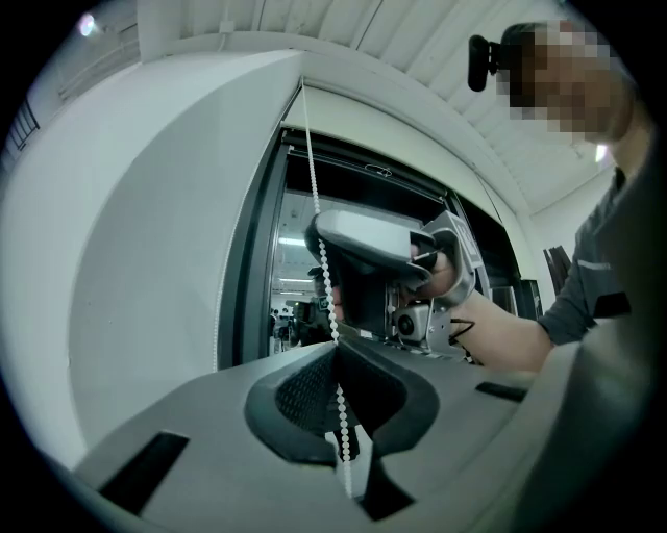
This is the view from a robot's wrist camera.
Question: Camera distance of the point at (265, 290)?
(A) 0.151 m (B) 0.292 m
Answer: (B) 0.292 m

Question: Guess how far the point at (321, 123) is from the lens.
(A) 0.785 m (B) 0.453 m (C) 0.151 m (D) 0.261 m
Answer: (B) 0.453 m

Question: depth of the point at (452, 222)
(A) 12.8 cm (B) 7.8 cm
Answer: (A) 12.8 cm

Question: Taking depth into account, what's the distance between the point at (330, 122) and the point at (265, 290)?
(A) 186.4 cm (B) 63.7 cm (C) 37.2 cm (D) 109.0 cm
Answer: (B) 63.7 cm

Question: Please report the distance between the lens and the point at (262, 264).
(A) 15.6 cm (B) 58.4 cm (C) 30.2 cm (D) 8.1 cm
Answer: (C) 30.2 cm

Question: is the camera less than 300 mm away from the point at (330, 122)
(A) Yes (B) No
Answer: (B) No

